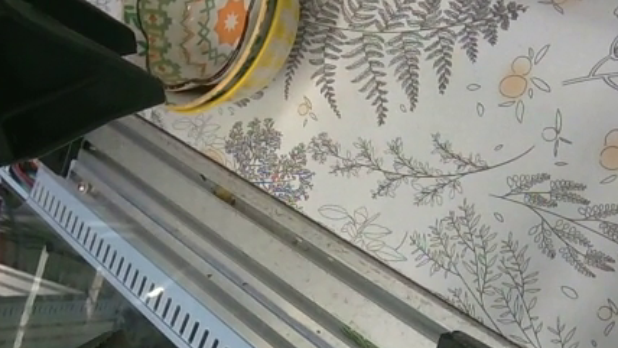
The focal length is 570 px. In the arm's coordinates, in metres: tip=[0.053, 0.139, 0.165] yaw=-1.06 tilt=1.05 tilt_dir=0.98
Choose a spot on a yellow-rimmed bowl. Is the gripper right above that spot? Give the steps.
Yellow-rimmed bowl: pixel (269, 55)
Spot straight below the gripper: (492, 298)
Offset right in the picture ≈ -0.106 m
Offset up in the picture ≈ 0.132 m
Picture right, in the arm's axes = (cos(yaw), sin(yaw)) = (cos(-1.06), sin(-1.06)) = (0.489, -0.872)
Picture up, in the arm's axes = (-sin(yaw), cos(yaw)) = (0.872, 0.489)
Move = offset right · picture right + offset up · picture up = -0.106 · (0.489, -0.872) + 0.132 · (0.872, 0.489) = (0.063, 0.157) m
Goal = tip + move = (0.053, 0.139) + (0.063, 0.157) = (0.116, 0.296) m
Length of the move = √(0.063² + 0.157²) = 0.169 m
Lined up (within 0.02 m)? 0.169 ≥ 0.02, so no
